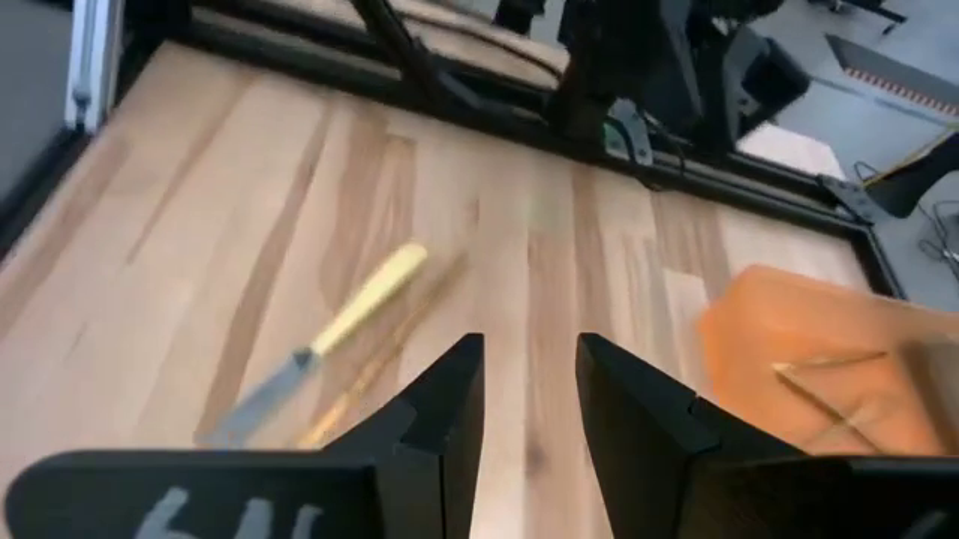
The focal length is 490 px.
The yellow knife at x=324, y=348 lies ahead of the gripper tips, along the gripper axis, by 16.7cm.
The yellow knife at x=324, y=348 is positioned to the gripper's left.
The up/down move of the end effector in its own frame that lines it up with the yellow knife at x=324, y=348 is 9.3cm down.
